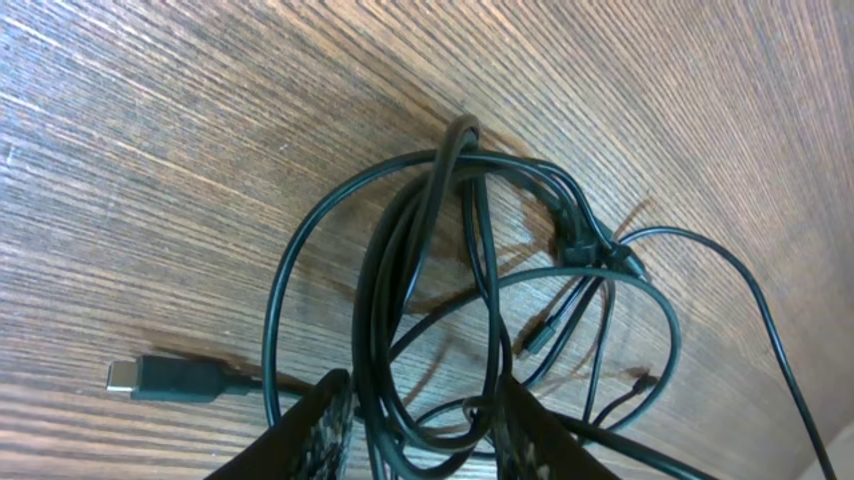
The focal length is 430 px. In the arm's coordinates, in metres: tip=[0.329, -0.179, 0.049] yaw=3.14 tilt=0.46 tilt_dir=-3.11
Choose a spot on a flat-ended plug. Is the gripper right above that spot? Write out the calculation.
Flat-ended plug: pixel (168, 378)
Spot straight below the gripper: (391, 345)
Gap right in the image ≈ -0.055 m
Gap up in the image ≈ -0.016 m
Image right, in the arm's axes = (cos(yaw), sin(yaw)) = (cos(3.14), sin(3.14)) = (-1.000, 0.002)
Image up, in the arm's axes = (-sin(yaw), cos(yaw)) = (-0.002, -1.000)
Move = gap right × image right + gap up × image up = -0.055 × (-1.000, 0.002) + (-0.016) × (-0.002, -1.000) = (0.055, 0.016) m
Target = tip + move = (0.329, -0.179) + (0.055, 0.016) = (0.384, -0.163) m
Distance to move = √(0.055² + 0.016²) = 0.057 m
Lined up (within 0.02 m)? 0.057 ≥ 0.02, so no
